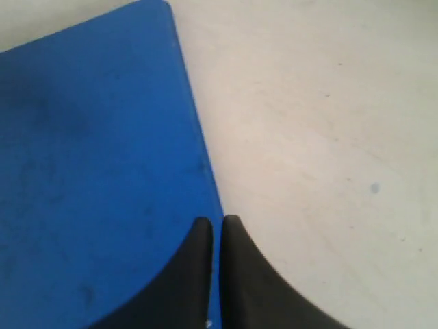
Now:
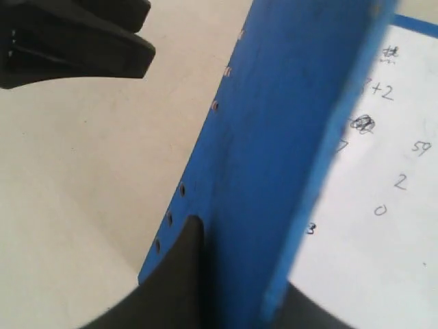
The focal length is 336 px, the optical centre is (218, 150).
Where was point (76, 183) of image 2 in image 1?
out of view
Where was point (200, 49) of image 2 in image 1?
out of view
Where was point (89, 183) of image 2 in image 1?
out of view
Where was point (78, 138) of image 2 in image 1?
out of view
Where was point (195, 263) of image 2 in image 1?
on the gripper
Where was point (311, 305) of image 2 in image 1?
on the gripper
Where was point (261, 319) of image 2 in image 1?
on the gripper
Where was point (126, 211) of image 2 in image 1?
out of view
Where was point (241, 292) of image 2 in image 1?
on the gripper
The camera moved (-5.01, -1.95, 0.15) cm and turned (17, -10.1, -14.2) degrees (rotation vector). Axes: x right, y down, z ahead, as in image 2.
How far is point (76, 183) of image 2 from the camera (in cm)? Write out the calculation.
Same point in image 1: out of view, so can't triangulate
Depth ≈ 26.4 cm
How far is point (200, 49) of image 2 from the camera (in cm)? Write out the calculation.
Same point in image 1: out of view, so can't triangulate
Depth ≈ 28.1 cm
